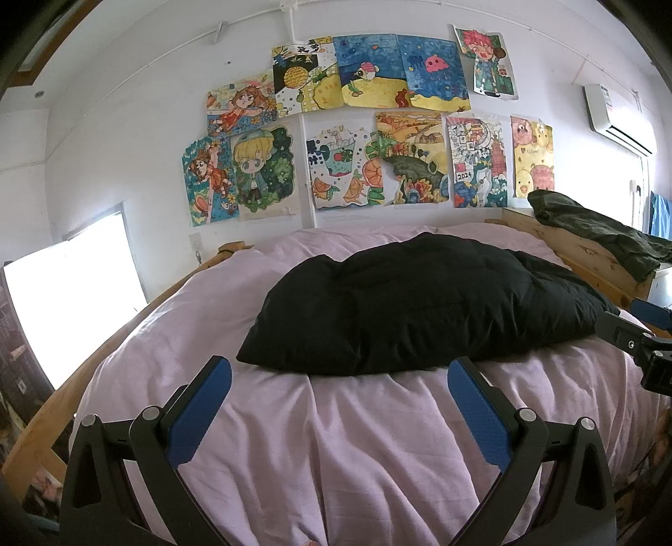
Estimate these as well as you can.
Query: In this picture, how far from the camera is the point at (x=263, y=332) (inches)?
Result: 10.5 in
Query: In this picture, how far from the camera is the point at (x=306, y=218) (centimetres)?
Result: 96.0 cm
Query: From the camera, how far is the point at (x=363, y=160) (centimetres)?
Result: 86.5 cm
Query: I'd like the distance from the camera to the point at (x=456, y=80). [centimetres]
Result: 69.2 cm
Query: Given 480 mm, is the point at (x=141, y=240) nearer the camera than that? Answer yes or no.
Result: no
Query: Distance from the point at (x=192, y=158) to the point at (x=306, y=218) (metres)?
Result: 0.574 m
